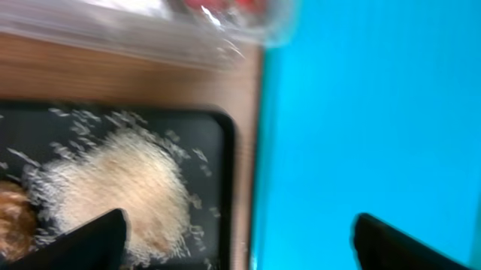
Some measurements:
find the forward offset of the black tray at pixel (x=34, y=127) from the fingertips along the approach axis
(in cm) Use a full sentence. Depth-wise, along the approach, the black tray at pixel (x=34, y=127) lies in front of the fingers by 11.8 centimetres.
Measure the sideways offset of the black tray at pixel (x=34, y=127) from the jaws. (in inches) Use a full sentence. The side offset from the fingertips to the black tray at pixel (x=34, y=127) works out to 7.0 inches to the left.
